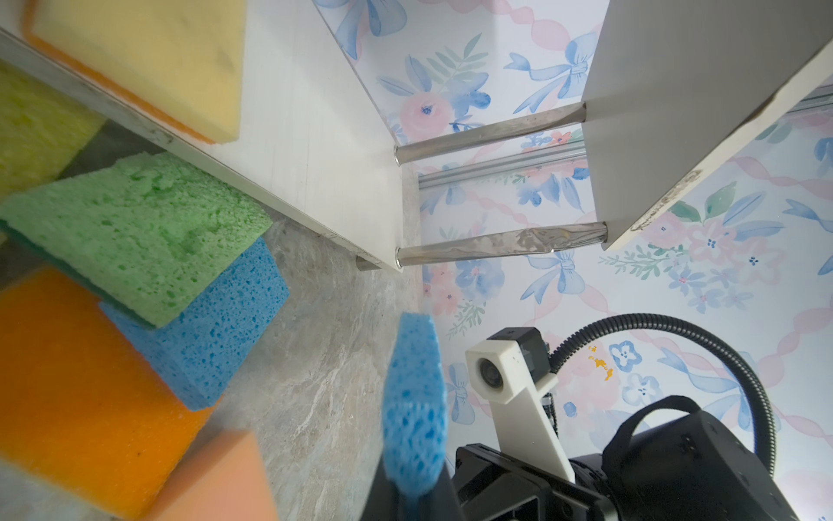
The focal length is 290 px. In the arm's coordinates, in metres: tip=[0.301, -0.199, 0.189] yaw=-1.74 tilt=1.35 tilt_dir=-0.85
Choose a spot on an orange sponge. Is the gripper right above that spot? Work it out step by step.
Orange sponge: pixel (100, 429)
Where the gripper would land: (103, 426)
Error right in the picture ~ -0.001 m
Error up in the picture ~ -0.001 m
Picture right, in the arm's axes = (cos(yaw), sin(yaw)) = (cos(-1.74), sin(-1.74)) = (-0.168, -0.986)
Picture up, in the arm's axes = (-sin(yaw), cos(yaw)) = (0.986, -0.168)
Move = error right * picture right + error up * picture up = -0.001 * (-0.168, -0.986) + (-0.001) * (0.986, -0.168) = (-0.001, 0.001) m
Goal = tip + move = (0.301, -0.199) + (-0.001, 0.001) = (0.300, -0.198) m
Distance to move = sqrt((-0.001)**2 + 0.001**2) = 0.001 m
Lined up (within 0.02 m)? 0.001 < 0.02, so yes
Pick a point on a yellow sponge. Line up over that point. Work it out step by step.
Yellow sponge: pixel (160, 51)
Where the gripper would land: (103, 426)
Error right in the picture ~ -0.058 m (as if seen from straight overhead; perspective puts the point's pixel right of the landing spot)
Error up in the picture ~ 0.138 m
Picture right, in the arm's axes = (cos(yaw), sin(yaw)) = (cos(-1.74), sin(-1.74)) = (-0.168, -0.986)
Picture up, in the arm's axes = (-sin(yaw), cos(yaw)) = (0.986, -0.168)
Move = error right * picture right + error up * picture up = -0.058 * (-0.168, -0.986) + 0.138 * (0.986, -0.168) = (0.146, 0.034) m
Goal = tip + move = (0.301, -0.199) + (0.146, 0.034) = (0.447, -0.165) m
Distance to move = sqrt(0.146**2 + 0.034**2) = 0.150 m
Lined up to begin with (within 0.02 m)? 0.150 >= 0.02, so no
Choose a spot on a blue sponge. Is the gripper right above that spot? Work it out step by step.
Blue sponge: pixel (198, 350)
Where the gripper would land: (103, 426)
Error right in the picture ~ 0.025 m
Error up in the picture ~ 0.037 m
Picture right, in the arm's axes = (cos(yaw), sin(yaw)) = (cos(-1.74), sin(-1.74)) = (-0.168, -0.986)
Picture up, in the arm's axes = (-sin(yaw), cos(yaw)) = (0.986, -0.168)
Move = error right * picture right + error up * picture up = 0.025 * (-0.168, -0.986) + 0.037 * (0.986, -0.168) = (0.032, -0.031) m
Goal = tip + move = (0.301, -0.199) + (0.032, -0.031) = (0.333, -0.230) m
Distance to move = sqrt(0.032**2 + (-0.031)**2) = 0.045 m
Lined up (within 0.02 m)? 0.045 >= 0.02, so no
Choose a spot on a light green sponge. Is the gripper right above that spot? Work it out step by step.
Light green sponge: pixel (143, 226)
Where the gripper would land: (103, 426)
Error right in the picture ~ -0.023 m (as if seen from straight overhead; perspective puts the point's pixel right of the landing spot)
Error up in the picture ~ 0.087 m
Picture right, in the arm's axes = (cos(yaw), sin(yaw)) = (cos(-1.74), sin(-1.74)) = (-0.168, -0.986)
Picture up, in the arm's axes = (-sin(yaw), cos(yaw)) = (0.986, -0.168)
Move = error right * picture right + error up * picture up = -0.023 * (-0.168, -0.986) + 0.087 * (0.986, -0.168) = (0.090, 0.008) m
Goal = tip + move = (0.301, -0.199) + (0.090, 0.008) = (0.391, -0.191) m
Distance to move = sqrt(0.090**2 + 0.008**2) = 0.090 m
Lined up (within 0.02 m)? 0.090 >= 0.02, so no
